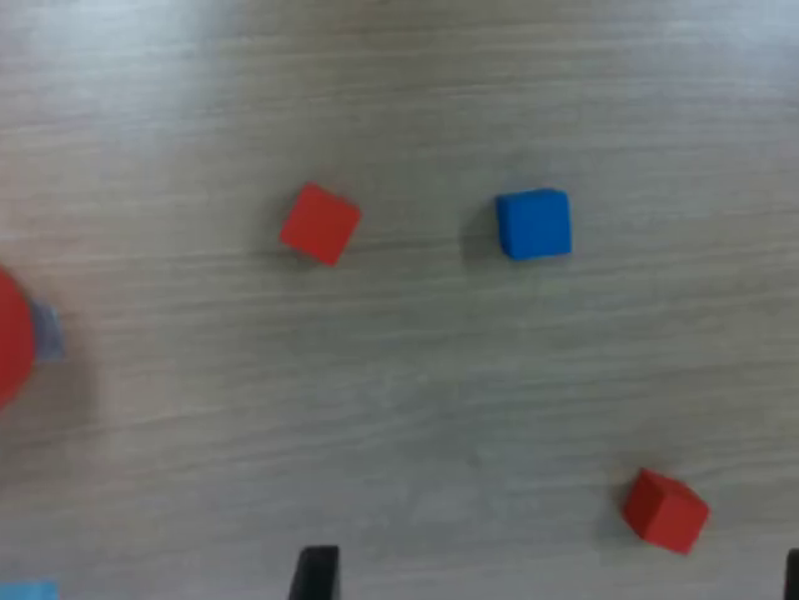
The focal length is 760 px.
Give me the width of the blue cube near 536,224, please. No need to be exact. Don't use digits.
Thirty-one millimetres.

How far should the jaws open to grab the red cube near 321,224? No need to be exact. Don't use digits.
Twenty-six millimetres.

How far are the red cube near 321,224 and the blue cube near 536,224 from each other? No need to be exact. Don't use digits.
Eighty-nine millimetres.

How far from the camera would you say the blue cube near 536,224 is? No need to be exact. Don't use digits.
Three hundred sixteen millimetres.

